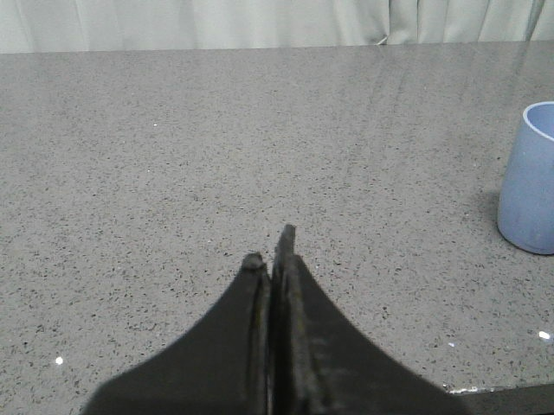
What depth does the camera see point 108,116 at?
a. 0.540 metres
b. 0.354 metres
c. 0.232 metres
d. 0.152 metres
a. 0.540 metres
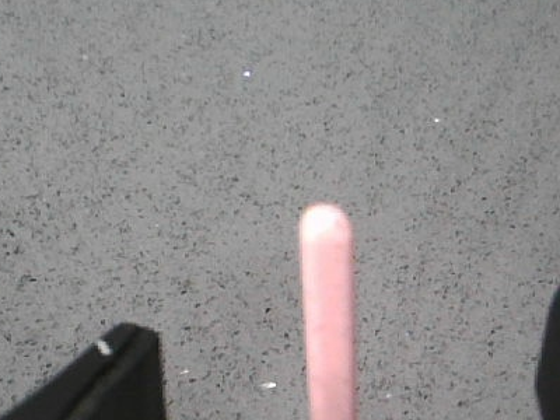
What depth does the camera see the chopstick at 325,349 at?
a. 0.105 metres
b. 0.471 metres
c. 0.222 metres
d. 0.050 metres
a. 0.105 metres
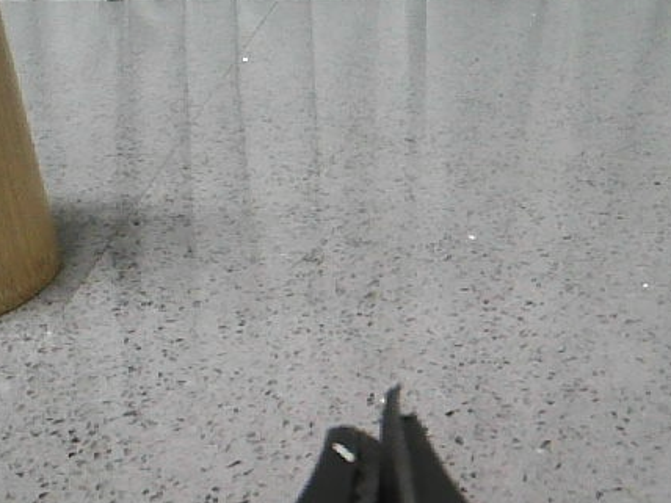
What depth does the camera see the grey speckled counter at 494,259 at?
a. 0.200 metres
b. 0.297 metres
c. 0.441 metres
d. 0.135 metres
b. 0.297 metres
